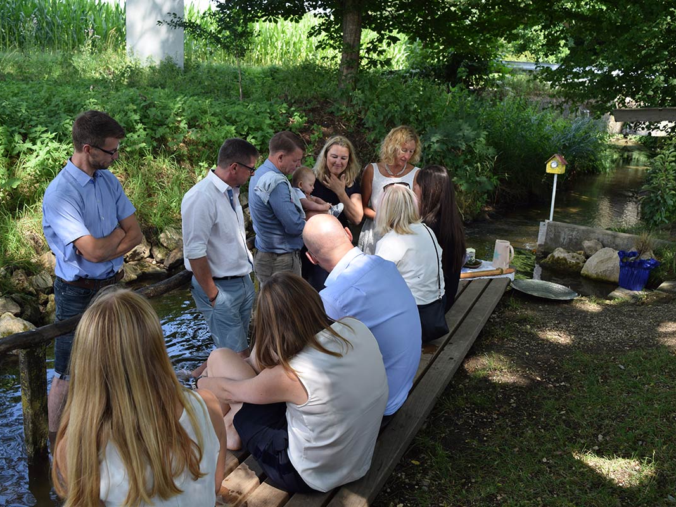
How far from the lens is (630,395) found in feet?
13.0

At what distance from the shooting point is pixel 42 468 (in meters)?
3.66

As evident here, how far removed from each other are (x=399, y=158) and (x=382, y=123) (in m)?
5.62

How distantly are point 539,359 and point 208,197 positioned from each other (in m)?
2.74

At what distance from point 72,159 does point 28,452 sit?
1.71 metres

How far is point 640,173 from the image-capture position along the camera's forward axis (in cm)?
1693

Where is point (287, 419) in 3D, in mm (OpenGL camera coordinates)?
(-209, -694, -2569)

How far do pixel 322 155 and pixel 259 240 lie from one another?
35.8 inches

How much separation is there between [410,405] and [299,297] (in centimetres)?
138

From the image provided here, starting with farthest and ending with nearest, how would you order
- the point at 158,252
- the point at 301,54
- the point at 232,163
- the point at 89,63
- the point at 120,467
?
the point at 301,54
the point at 89,63
the point at 158,252
the point at 232,163
the point at 120,467

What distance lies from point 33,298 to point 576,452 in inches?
212

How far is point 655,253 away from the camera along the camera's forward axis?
7756 mm

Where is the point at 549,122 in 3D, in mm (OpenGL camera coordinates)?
(5295, 3275, -15524)

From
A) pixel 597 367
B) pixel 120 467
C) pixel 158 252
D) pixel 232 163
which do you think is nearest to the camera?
pixel 120 467

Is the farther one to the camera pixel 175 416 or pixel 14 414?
pixel 14 414

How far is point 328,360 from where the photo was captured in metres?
2.39

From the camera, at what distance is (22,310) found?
6.16 m

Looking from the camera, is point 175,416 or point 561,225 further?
point 561,225

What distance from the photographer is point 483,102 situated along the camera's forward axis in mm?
13702

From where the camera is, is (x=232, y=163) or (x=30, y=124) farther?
(x=30, y=124)

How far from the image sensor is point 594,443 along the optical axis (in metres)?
3.48

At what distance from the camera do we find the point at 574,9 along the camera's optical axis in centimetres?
954

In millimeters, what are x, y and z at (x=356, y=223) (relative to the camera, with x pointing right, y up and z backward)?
(152, 249, -5116)
